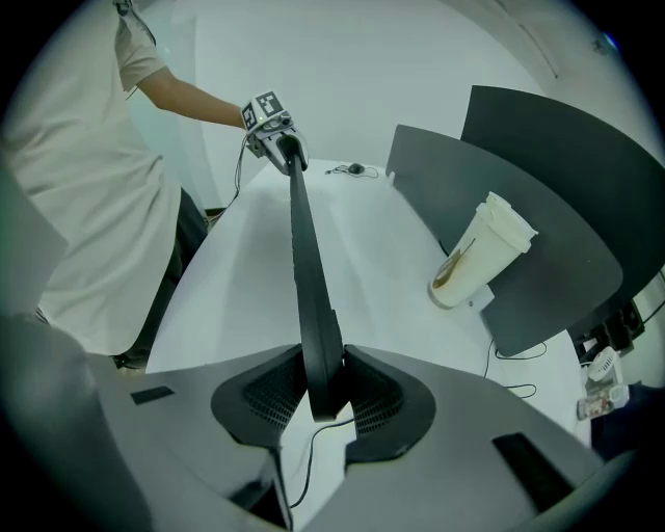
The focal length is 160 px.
between the spot at x=336, y=287 and the spot at x=416, y=174 which is further from camera
=> spot at x=416, y=174
How far apart, point to point, are the spot at x=386, y=234 and the spot at x=327, y=144, in cm?
=> 122.6
What's the camera depth reading for the spot at x=386, y=234, in cm?
=> 37.9
Is the camera closer to the spot at x=327, y=144 than to the spot at x=308, y=301?
=> No
Is the spot at x=213, y=156 nearer the camera than the spot at x=281, y=182 is?
=> No
What distance is there between the spot at x=308, y=301 and the spot at x=281, y=182, in cm?
=> 57.9
Can you measure the spot at x=336, y=287 to the spot at x=416, y=174, in cm?
=> 47.3
